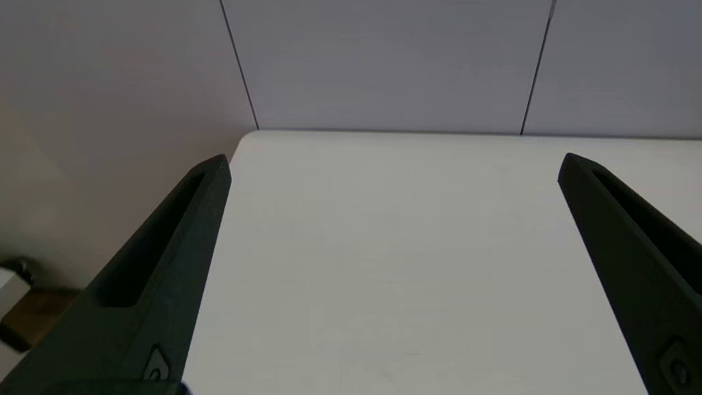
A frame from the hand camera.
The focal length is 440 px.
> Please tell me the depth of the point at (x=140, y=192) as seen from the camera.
86.8 centimeters
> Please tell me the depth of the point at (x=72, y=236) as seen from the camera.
103.0 centimeters
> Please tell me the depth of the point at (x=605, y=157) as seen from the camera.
59.8 centimeters
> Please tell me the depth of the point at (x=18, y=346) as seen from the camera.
114.2 centimeters
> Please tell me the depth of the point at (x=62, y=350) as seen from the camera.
6.7 centimeters
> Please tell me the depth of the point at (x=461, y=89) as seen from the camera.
60.3 centimeters
